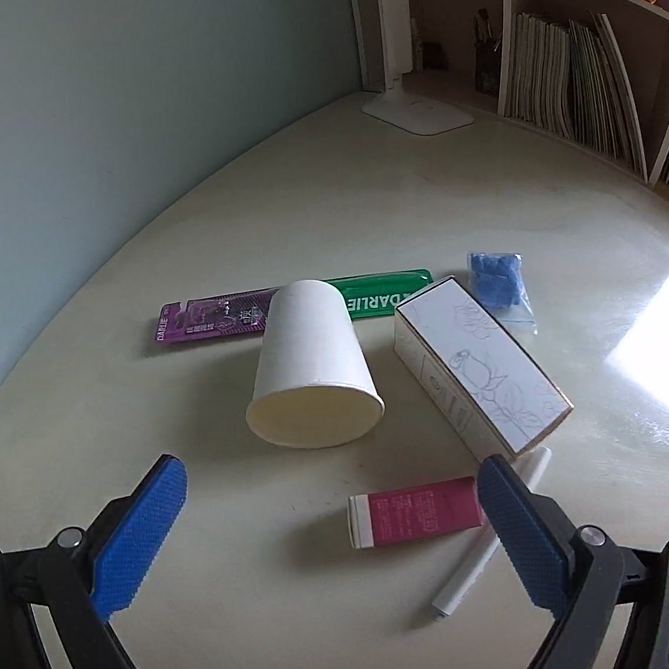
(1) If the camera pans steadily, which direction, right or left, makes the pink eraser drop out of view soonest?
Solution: left
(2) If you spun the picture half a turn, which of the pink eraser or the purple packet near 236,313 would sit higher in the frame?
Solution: the pink eraser
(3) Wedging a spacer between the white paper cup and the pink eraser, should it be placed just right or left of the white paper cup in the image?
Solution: right
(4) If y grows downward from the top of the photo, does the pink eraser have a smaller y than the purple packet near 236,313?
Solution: no
